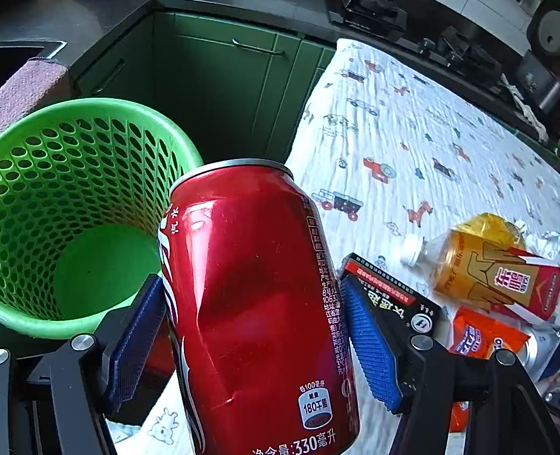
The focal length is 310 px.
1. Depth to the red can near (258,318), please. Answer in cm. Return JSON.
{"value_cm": 9.0}
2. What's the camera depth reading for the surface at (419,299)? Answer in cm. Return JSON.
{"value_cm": 26.4}
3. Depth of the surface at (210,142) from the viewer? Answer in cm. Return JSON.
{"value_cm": 96.8}
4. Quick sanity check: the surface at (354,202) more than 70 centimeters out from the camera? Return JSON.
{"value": false}
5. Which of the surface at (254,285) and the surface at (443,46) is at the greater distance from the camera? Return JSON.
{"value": "surface at (443,46)"}
